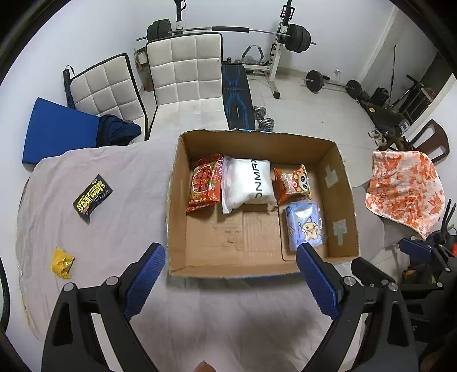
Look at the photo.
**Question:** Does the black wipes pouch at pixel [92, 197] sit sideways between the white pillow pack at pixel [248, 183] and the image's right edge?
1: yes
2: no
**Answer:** 2: no

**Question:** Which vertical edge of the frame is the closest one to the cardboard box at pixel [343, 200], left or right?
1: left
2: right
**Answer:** 2: right

